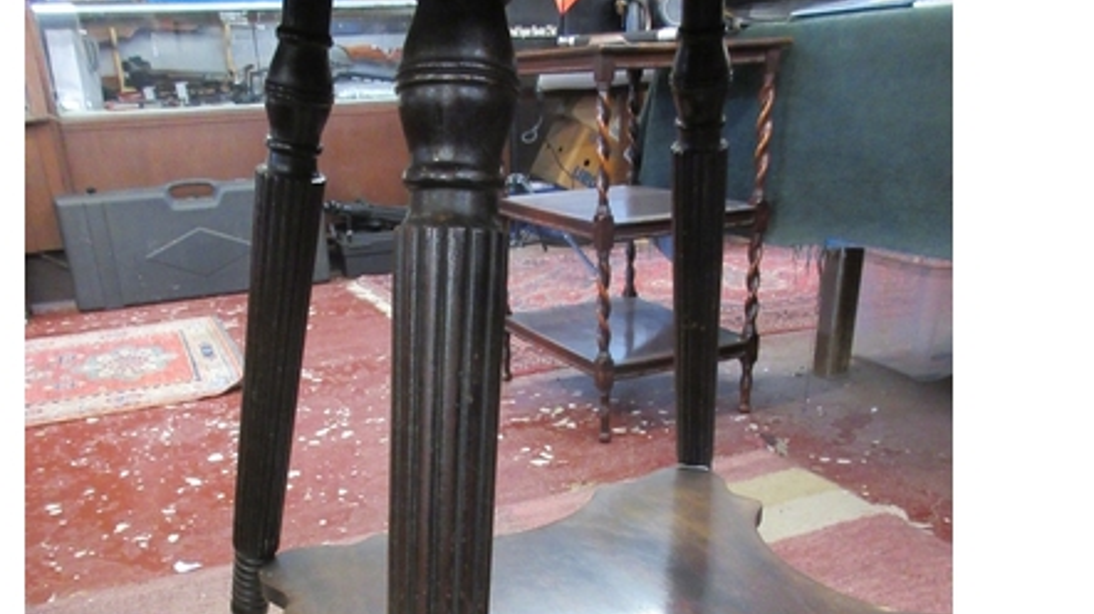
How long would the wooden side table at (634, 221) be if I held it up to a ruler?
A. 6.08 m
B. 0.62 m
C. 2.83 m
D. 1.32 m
B
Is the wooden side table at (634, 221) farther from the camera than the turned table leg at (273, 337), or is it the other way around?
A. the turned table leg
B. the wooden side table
B
